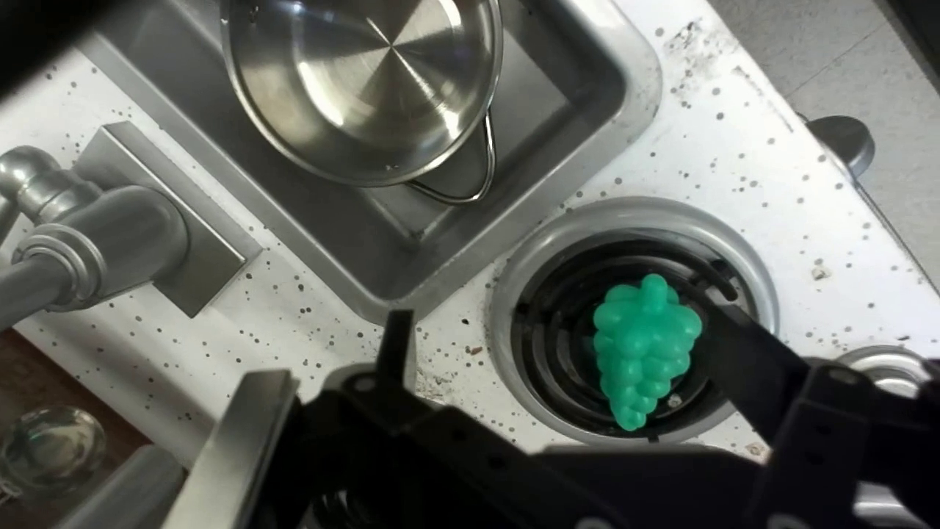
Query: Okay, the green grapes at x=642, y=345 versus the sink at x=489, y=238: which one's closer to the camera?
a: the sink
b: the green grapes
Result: b
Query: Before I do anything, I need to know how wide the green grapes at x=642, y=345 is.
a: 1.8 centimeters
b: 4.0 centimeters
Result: b
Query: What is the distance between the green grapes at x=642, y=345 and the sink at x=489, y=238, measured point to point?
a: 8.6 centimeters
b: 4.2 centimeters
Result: a
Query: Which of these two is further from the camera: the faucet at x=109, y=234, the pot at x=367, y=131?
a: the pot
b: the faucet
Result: a
